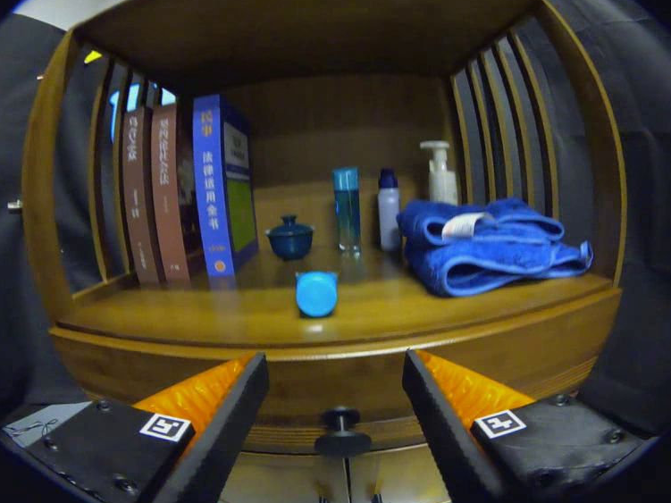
the countertop at (184, 314) camera distance (m):
0.228
the folded blue towel at (488, 247) z distance from camera (m):
0.225
distance from camera to the blue cylinder at (316, 294) (m):
0.216
